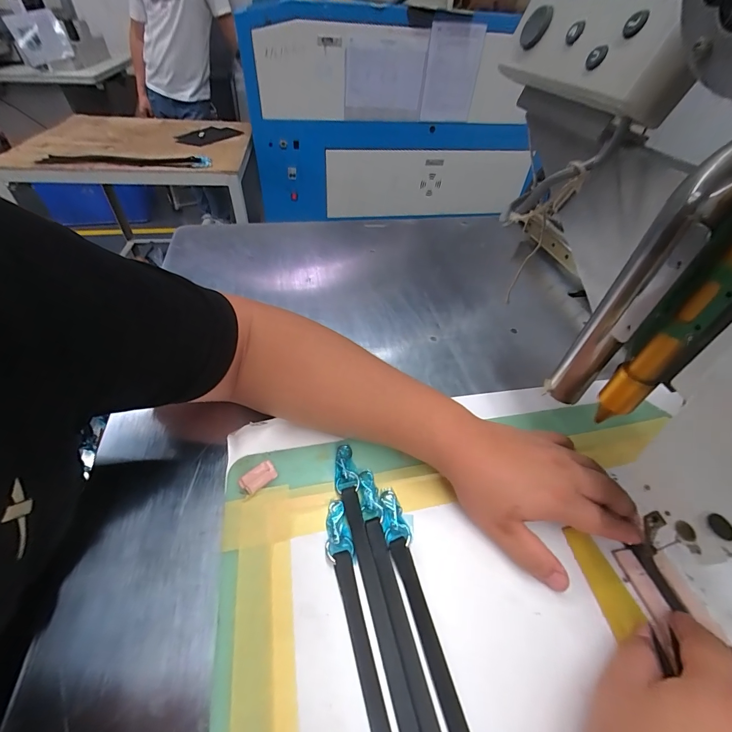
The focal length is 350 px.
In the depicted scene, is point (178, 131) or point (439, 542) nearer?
point (439, 542)

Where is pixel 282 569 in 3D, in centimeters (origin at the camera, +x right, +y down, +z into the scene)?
(-6.4, 15.8, 26.8)

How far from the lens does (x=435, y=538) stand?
0.29 m

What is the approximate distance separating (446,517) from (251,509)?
0.552 ft

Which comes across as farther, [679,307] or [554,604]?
[554,604]

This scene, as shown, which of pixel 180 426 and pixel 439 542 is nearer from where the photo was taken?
pixel 439 542

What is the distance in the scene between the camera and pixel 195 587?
261mm

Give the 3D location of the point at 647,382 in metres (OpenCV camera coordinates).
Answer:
(0.211, 0.012, 0.260)

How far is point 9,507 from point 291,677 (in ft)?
0.67

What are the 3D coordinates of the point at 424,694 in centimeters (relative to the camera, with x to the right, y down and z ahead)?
(3.8, 21.1, 22.3)

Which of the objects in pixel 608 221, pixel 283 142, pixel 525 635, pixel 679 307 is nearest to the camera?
pixel 679 307

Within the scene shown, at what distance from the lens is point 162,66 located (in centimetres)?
171.4

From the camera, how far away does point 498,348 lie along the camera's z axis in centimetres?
45.8

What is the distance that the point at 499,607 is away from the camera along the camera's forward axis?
260mm

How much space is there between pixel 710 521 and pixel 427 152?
166.5cm

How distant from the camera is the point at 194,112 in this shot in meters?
1.82

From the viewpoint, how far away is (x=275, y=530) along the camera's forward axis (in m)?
0.29

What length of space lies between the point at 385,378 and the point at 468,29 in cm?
149.3

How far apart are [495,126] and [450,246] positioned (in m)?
1.20

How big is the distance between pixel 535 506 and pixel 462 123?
1630 millimetres

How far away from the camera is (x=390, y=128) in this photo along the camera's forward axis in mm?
1415

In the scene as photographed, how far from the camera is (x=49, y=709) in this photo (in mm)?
214

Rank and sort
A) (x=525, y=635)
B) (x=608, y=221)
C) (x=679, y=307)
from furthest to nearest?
(x=608, y=221), (x=525, y=635), (x=679, y=307)
